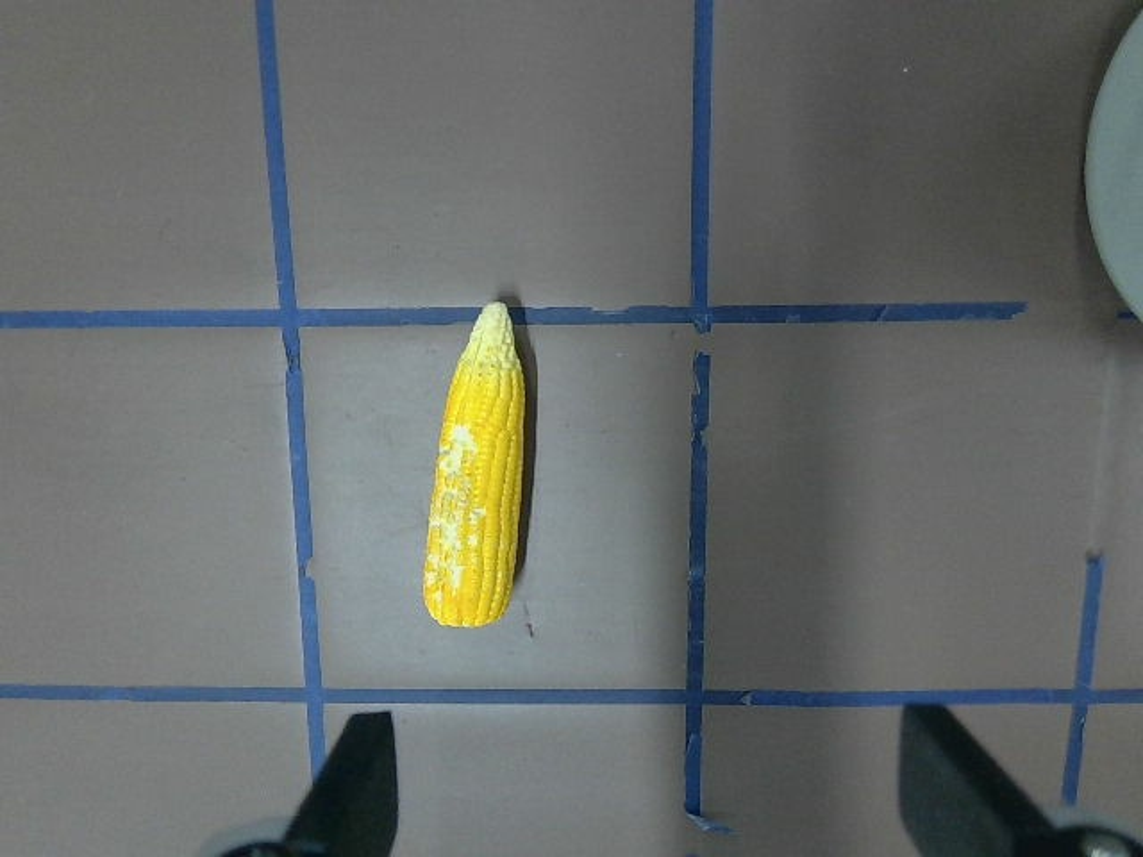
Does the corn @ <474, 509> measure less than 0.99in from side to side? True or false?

false

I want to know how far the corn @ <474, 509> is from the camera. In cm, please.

46.3

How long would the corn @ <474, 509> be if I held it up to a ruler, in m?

0.187

